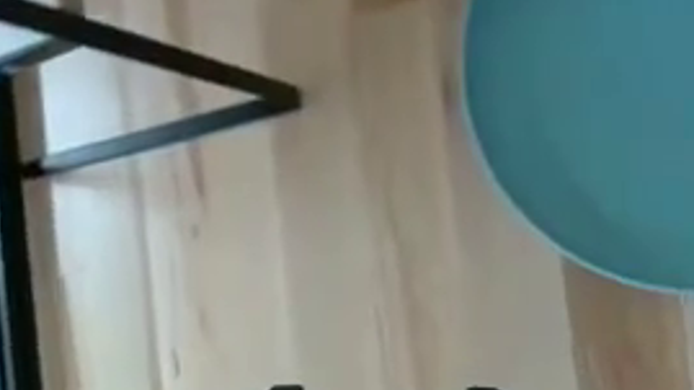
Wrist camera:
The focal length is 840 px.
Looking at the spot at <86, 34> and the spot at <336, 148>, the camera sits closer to the spot at <86, 34>.
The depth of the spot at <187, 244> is 445 millimetres.
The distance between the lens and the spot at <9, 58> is 302 millimetres.
